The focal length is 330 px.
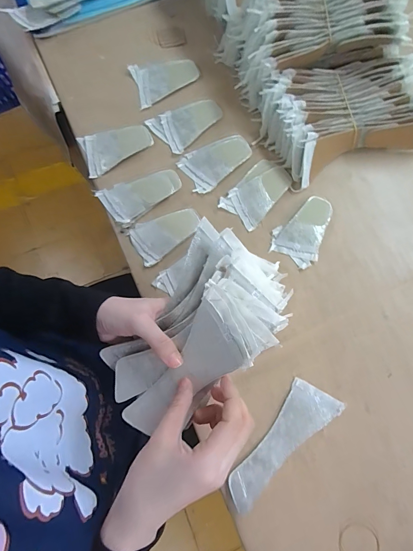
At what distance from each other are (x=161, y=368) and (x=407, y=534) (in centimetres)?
34.4

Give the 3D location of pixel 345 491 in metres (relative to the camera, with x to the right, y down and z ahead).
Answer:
(0.165, 0.254, 0.366)

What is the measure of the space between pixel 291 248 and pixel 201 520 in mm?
979

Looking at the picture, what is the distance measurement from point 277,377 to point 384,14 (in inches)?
18.61

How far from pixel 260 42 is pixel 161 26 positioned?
20.5 centimetres

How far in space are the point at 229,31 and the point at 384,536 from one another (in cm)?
66.7

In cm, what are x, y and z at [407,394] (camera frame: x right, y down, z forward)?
(25.3, 15.0, 38.2)

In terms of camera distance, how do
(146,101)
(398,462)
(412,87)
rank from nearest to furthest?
(398,462) < (412,87) < (146,101)

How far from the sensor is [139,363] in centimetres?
33.4

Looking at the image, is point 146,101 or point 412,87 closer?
point 412,87

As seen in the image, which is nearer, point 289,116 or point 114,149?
point 289,116

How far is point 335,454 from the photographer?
1.237 ft

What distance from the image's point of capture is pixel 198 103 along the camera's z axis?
19.30 inches

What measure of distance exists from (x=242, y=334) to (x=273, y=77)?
35.6 centimetres

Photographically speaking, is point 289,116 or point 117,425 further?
point 289,116

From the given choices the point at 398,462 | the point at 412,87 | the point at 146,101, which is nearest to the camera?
the point at 398,462

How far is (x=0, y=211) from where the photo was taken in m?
1.270

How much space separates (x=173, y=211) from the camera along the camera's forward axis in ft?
1.495

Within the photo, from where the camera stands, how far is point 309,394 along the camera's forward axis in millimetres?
394

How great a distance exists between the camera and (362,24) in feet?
1.284

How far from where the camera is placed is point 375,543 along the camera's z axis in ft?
1.154

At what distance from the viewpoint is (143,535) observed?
0.895ft

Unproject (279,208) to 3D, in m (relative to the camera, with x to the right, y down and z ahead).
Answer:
(0.102, -0.092, 0.444)
